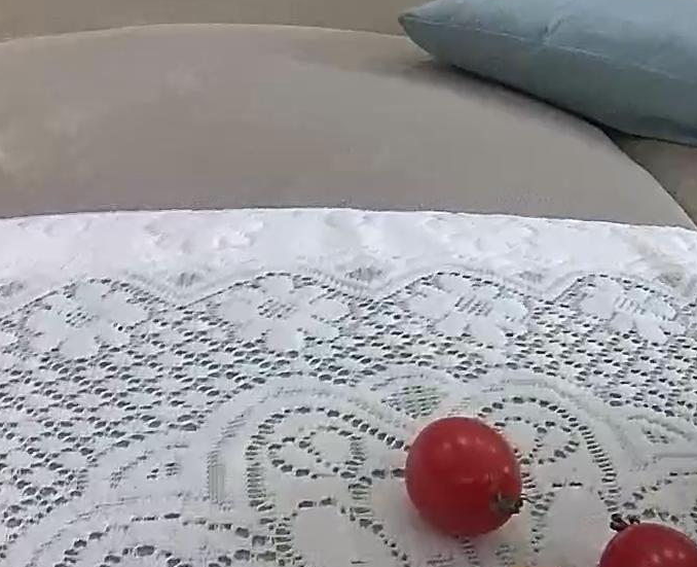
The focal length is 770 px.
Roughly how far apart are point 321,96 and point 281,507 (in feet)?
1.402

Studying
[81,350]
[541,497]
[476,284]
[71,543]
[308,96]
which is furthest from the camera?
[308,96]

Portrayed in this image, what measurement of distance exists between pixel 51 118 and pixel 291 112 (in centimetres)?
17.2

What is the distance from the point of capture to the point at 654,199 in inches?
20.66

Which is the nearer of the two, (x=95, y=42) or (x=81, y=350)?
(x=81, y=350)

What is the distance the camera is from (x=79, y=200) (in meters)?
0.407

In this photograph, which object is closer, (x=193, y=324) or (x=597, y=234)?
(x=193, y=324)

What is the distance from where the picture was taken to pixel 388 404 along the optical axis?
24.3 cm

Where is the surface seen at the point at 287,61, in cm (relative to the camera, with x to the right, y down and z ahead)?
(-6.0, -19.5, 65.8)

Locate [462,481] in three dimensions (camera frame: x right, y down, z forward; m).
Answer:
(0.027, 0.048, 0.182)

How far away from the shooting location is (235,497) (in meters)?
0.200

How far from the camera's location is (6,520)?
0.611 ft

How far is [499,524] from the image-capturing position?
0.607ft

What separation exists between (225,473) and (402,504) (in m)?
0.051

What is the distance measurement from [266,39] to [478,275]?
52.1cm

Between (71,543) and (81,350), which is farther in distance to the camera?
(81,350)

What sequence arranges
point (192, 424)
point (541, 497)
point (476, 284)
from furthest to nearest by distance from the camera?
point (476, 284), point (192, 424), point (541, 497)

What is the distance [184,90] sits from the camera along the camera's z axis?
1.868 ft

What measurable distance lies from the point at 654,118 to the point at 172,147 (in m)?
0.406

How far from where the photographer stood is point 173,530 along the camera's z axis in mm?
188

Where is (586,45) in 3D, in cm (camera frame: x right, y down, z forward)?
(19.1, -20.9, 61.5)

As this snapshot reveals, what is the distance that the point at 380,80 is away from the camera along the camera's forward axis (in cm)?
63.1

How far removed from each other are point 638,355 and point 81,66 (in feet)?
1.845
